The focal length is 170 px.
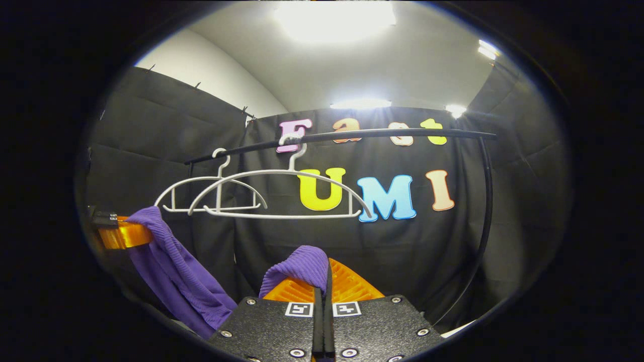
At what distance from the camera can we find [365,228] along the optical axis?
885mm

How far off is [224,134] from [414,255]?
5.290ft

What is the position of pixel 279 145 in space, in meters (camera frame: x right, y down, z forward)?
(-0.091, -0.095, 0.328)

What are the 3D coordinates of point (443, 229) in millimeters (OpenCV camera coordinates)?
(750, 314, 766)

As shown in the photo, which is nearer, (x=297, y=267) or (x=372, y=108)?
(x=297, y=267)

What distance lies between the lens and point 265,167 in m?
1.112

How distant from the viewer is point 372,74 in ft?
5.816

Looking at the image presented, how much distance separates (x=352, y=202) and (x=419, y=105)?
2.784 meters

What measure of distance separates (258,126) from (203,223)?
0.972m

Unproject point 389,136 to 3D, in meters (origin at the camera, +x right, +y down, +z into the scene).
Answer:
(0.128, -0.106, 0.280)

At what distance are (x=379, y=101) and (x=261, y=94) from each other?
1983 millimetres

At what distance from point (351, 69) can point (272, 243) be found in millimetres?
2511

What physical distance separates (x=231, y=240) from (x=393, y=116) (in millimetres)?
1566

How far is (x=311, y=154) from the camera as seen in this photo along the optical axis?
3.524 feet

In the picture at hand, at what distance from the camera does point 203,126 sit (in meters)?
0.830

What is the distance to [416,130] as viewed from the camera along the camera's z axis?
0.259 metres

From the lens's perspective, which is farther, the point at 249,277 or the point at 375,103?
the point at 375,103

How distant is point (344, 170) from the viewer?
1003 mm

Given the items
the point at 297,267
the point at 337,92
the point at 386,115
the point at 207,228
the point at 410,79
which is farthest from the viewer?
the point at 337,92

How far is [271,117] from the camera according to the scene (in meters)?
1.241

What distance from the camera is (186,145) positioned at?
71.5 centimetres

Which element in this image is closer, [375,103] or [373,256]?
[373,256]

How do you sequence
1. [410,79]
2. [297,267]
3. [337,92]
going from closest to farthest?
[297,267]
[410,79]
[337,92]
